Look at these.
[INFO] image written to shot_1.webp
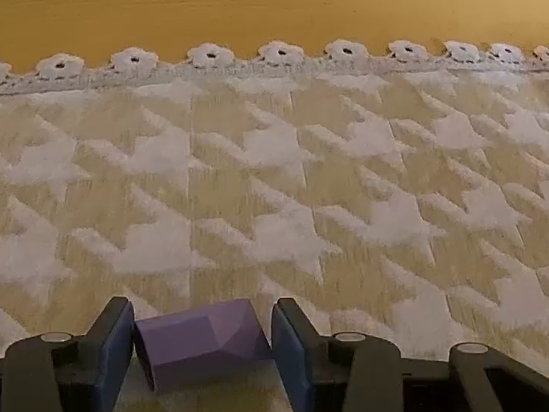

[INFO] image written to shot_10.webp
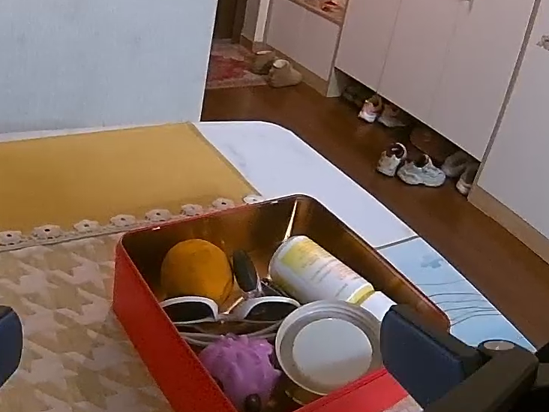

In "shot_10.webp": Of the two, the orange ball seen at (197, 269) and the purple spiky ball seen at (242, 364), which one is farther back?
orange ball
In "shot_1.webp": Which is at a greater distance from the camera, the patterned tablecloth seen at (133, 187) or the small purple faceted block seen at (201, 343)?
patterned tablecloth
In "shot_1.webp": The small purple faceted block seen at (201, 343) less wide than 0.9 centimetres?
nope
